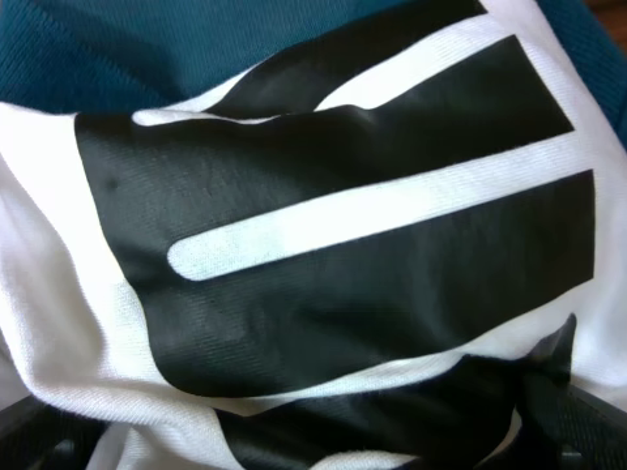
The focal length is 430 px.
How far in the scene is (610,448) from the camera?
0.218 ft

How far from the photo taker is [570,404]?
3.00 inches

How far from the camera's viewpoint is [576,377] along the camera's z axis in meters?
0.082

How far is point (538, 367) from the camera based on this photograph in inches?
3.29

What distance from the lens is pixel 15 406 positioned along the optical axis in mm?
72
